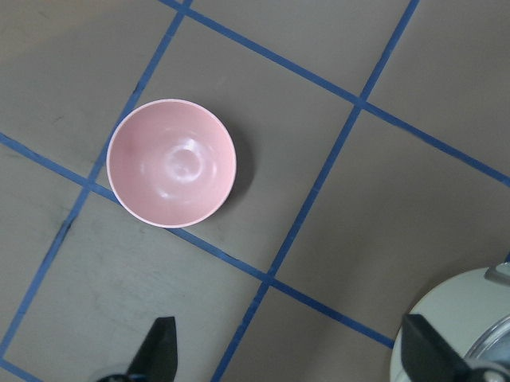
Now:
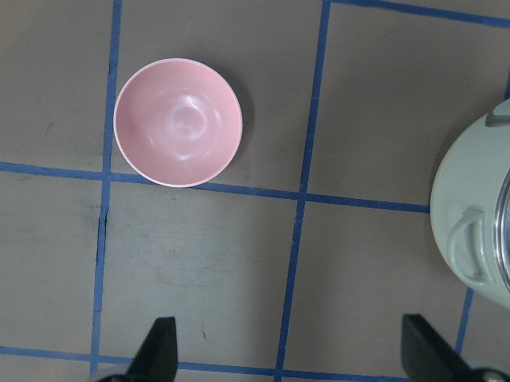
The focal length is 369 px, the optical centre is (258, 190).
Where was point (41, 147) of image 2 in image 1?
[42, 135]
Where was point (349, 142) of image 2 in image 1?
[334, 243]
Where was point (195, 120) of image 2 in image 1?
[192, 165]
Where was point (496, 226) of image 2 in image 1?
hidden
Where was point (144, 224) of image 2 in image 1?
[104, 244]
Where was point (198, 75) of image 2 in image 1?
[211, 126]
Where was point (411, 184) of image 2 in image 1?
[382, 310]
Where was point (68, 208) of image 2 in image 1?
[40, 201]
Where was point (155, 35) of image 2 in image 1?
[189, 76]
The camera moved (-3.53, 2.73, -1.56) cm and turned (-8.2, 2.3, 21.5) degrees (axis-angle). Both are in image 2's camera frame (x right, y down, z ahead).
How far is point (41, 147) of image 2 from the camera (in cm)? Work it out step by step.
In image 1: (42, 135)
Lens distortion: small
With the camera's turn undone = (42, 135) rotated by (8.2, -2.3, -21.5) degrees = (3, 169)
Shift in x = 3 - 41 = -38 px
Pixels from centre = 3 - 258 = -255 px
Depth = (focal length · move right - pixels from centre · move ahead) / shift = (369 · (-3.53) - (-255) · (-1.56)) / (-38) = (-1302.57 - 397.8) / (-38) = -1700.37 / (-38) = 44.7 cm
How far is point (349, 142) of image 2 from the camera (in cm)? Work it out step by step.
In image 1: (334, 243)
Lens distortion: small
With the camera's turn undone = (334, 243) rotated by (8.2, -2.3, -21.5) degrees = (323, 163)
Shift in x = 323 - 349 = -26 px
Pixels from centre = 323 - 258 = 65 px
Depth = (focal length · move right - pixels from centre · move ahead) / shift = (369 · (-3.53) - 65 · (-1.56)) / (-26) = (-1302.57 - (-101.4)) / (-26) = -1201.17 / (-26) = 46.2 cm
